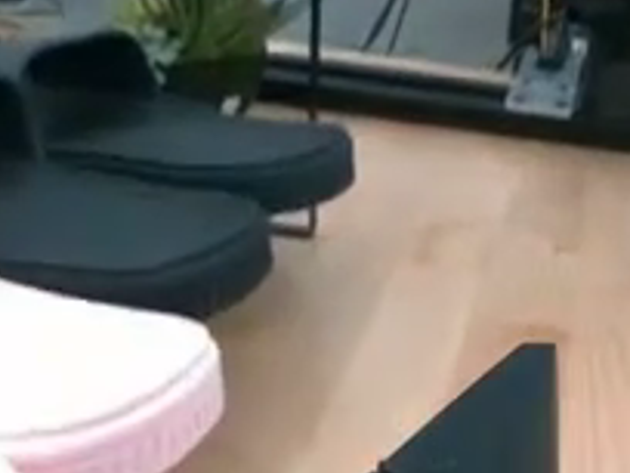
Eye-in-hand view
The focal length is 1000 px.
nearer of the spot at (470, 233) and the spot at (165, 384): the spot at (165, 384)
the spot at (396, 128) observed depth: 73.5 cm
camera depth of the spot at (285, 162): 44.8 cm
camera range to the spot at (199, 41): 67.1 cm
the spot at (597, 20) / the spot at (396, 128) distance: 16.7 cm
depth at the spot at (375, 295): 49.7 cm
camera-to-spot at (597, 20) distance: 71.0 cm
spatial distance the spot at (285, 162) to the spot at (375, 295): 8.8 cm
